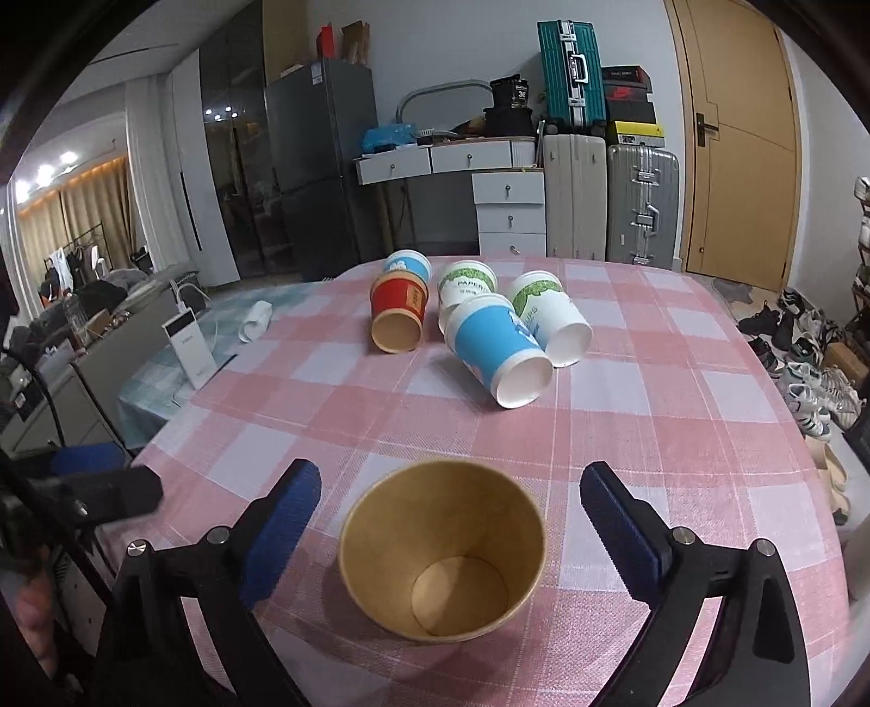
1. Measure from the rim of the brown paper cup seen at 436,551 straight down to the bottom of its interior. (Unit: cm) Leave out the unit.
8.1
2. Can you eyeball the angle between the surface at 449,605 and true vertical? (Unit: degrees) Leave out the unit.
88
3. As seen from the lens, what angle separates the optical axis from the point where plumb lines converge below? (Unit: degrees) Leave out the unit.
58
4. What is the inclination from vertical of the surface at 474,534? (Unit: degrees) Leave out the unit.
2
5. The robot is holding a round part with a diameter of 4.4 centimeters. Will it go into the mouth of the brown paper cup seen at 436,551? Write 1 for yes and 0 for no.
1
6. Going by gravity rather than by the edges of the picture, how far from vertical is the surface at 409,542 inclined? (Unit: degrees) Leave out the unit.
3
